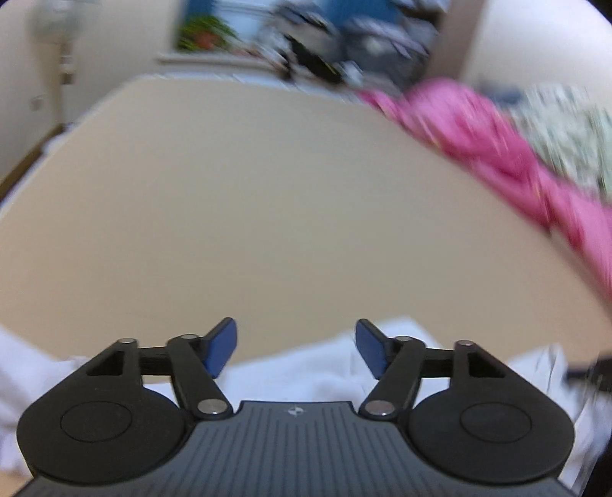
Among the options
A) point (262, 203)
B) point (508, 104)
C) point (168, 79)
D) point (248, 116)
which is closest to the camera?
point (262, 203)

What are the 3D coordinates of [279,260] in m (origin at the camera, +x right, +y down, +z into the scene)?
(-0.022, 0.005, 0.312)

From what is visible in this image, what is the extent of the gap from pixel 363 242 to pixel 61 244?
38.5cm

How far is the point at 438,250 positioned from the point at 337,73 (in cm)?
176.7

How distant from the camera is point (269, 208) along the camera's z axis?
0.380m

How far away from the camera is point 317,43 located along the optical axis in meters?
1.663

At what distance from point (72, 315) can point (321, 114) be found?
0.906 metres

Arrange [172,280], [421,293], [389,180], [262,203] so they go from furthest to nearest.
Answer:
[389,180], [262,203], [421,293], [172,280]

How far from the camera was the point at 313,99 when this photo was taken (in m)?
1.041

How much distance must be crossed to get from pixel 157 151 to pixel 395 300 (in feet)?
1.449

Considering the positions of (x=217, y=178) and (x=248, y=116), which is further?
(x=248, y=116)

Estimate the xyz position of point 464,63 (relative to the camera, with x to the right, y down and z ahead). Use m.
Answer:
(1.373, -1.592, 1.640)

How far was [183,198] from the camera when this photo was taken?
34.9cm

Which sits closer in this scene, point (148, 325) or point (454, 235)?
point (148, 325)

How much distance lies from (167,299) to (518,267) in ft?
2.142

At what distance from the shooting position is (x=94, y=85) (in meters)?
1.194

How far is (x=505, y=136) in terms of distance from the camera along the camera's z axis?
881 mm

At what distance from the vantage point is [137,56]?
121.2cm

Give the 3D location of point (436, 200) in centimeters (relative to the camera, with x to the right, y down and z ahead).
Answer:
(31.7, -12.9, 59.0)

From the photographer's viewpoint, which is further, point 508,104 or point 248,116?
point 508,104

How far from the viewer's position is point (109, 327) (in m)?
0.198

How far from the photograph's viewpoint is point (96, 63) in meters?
1.100

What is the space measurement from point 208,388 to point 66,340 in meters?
0.204
